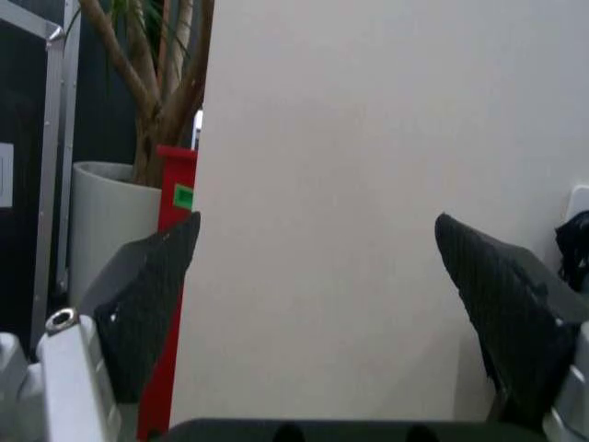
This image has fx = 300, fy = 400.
From the lens, the surface at (124,109) is about 1.148m away.
From the lens, the surface at (49,99) is about 0.694m away.
From the lens, the surface at (557,155) is about 0.417m away.
From the lens, the surface at (408,117) is about 0.459m away.
From the lens, the surface at (30,226) is about 0.703m away.
From the lens, the surface at (338,151) is about 0.485m away.
The range from the camera to the surface at (381,190) is 0.472m.
The Euclidean distance from the surface at (557,155) to the surface at (124,109) measures 1.286m.
